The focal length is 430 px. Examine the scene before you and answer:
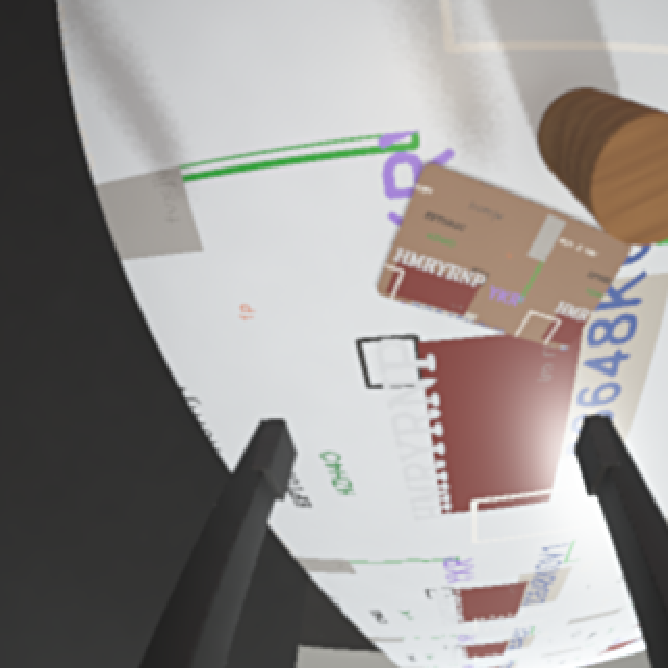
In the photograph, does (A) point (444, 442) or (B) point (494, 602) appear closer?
(A) point (444, 442)

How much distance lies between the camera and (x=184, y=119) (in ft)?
0.437

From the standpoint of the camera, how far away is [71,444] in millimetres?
513

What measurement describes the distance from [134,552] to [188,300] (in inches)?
23.90

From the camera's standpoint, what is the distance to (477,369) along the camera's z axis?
17.8 cm

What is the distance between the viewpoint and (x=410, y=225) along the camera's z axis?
5.61 inches

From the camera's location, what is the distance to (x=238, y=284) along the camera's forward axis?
0.561 ft

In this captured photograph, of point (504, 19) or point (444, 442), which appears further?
point (444, 442)

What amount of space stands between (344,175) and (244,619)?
1.041m

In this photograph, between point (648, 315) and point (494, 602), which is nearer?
point (648, 315)

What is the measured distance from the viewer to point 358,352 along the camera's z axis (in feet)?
0.597

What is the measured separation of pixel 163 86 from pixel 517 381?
0.607 feet

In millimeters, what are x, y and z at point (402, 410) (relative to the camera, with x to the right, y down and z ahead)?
(31, 36, 200)

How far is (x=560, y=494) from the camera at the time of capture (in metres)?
0.235

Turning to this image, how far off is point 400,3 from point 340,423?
18.0cm

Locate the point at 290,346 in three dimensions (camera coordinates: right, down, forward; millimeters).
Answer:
(-19, 6, 186)

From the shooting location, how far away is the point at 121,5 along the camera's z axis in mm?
110
